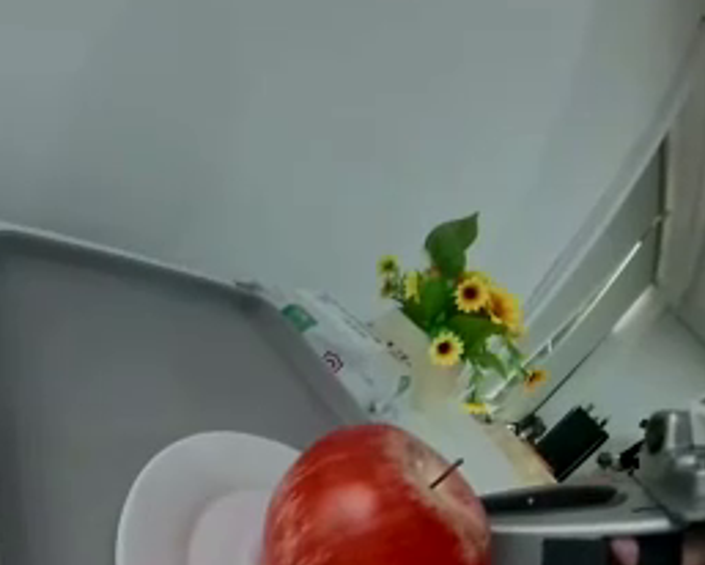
- What's the distance from my viewpoint to the apple at pixel (377, 536)? Roughly is fine.
- Approximately 11 centimeters
- Could you work out the distance between the surface at (478, 330) and the surface at (341, 311)? Roughly is fine.
- Approximately 15 centimeters
- Between the surface at (366, 305) and the surface at (421, 138), what's closest to the camera?
- The surface at (421, 138)
